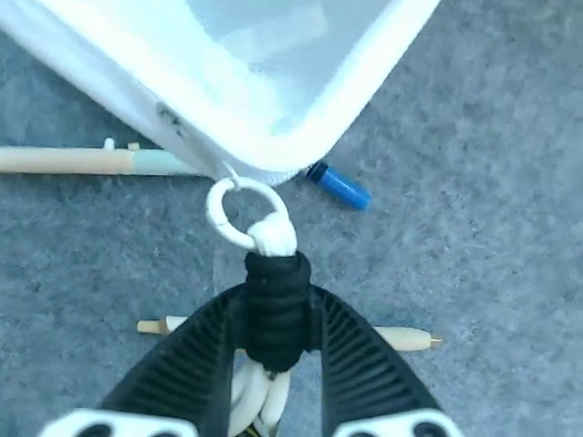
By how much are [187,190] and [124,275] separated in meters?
0.051

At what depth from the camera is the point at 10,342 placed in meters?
0.200

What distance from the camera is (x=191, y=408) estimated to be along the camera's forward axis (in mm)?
81

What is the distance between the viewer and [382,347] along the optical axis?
0.317ft

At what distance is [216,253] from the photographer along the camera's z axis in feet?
0.656

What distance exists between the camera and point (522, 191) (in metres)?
0.200

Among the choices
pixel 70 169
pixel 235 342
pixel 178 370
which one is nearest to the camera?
pixel 178 370

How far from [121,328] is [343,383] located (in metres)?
0.149

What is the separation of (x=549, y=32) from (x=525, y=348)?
0.155 m

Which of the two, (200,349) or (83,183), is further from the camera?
(83,183)

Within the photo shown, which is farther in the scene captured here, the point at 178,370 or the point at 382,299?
the point at 382,299

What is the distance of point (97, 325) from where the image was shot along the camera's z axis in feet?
0.657

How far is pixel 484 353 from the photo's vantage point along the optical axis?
201 mm

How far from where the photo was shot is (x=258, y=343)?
0.368 ft

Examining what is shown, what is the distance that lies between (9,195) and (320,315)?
17.5cm

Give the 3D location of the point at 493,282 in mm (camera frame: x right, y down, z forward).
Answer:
(93, 31, 201)

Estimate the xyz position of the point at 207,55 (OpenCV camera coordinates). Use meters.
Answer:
(-0.043, -0.074, 0.188)

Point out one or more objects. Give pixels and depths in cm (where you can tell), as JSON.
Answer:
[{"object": "black knotted cord", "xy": [275, 274]}, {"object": "blue-capped pen", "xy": [339, 185], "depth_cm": 19.1}, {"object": "white ring", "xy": [239, 212]}, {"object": "thin wooden stick", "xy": [401, 340], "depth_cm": 19.2}]
